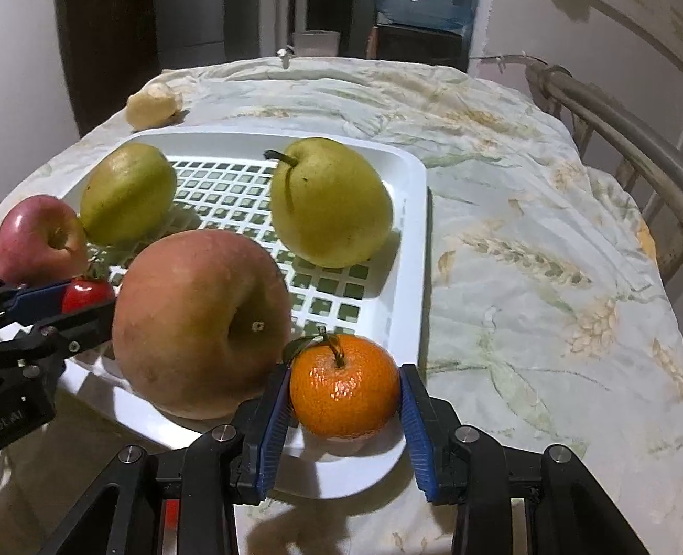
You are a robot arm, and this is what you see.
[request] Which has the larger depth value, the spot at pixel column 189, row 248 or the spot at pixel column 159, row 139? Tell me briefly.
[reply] The spot at pixel column 159, row 139 is more distant.
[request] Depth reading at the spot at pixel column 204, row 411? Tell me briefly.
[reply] Around 100 millimetres.
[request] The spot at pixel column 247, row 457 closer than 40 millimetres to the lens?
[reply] no
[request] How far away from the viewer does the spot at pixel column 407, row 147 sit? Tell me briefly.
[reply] I'd say 334 millimetres.
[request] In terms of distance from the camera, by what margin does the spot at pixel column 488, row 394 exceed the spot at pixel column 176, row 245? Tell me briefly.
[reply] About 50 millimetres further away.
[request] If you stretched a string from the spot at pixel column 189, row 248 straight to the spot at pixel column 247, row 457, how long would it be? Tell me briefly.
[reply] About 67 millimetres.
